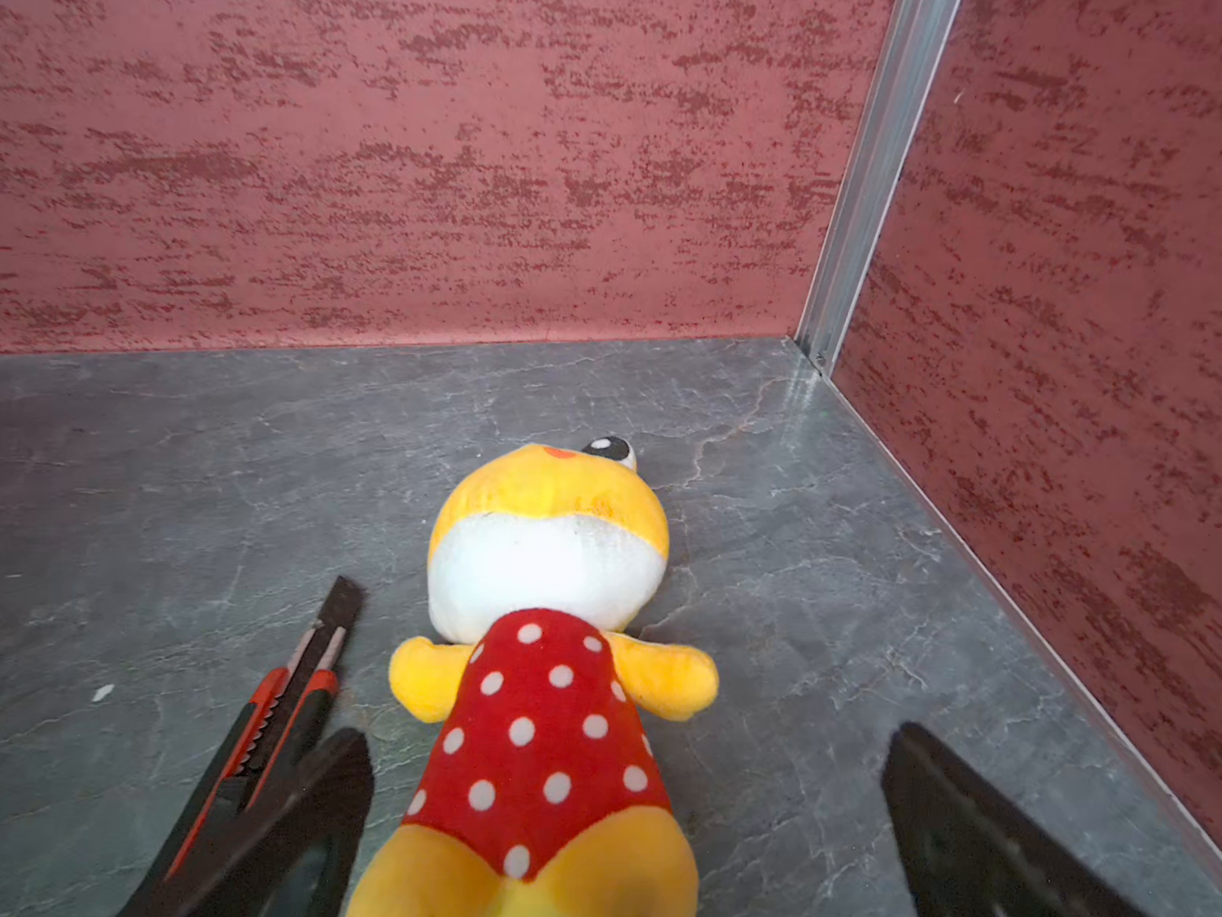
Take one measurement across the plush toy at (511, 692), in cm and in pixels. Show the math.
Real size ≈ 12.1 cm
Edges: (390, 680), (697, 711)
Size in pixels = √((697 - 390)² + (711 - 680)²) = 309 px
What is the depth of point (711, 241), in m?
0.486
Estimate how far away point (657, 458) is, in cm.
37.1
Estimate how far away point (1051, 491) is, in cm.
33.4
